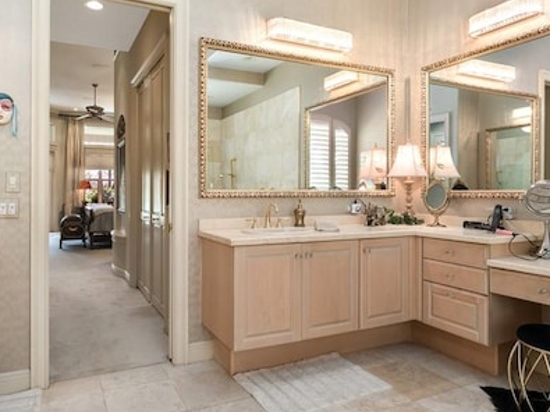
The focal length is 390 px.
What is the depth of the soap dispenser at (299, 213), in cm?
289.8
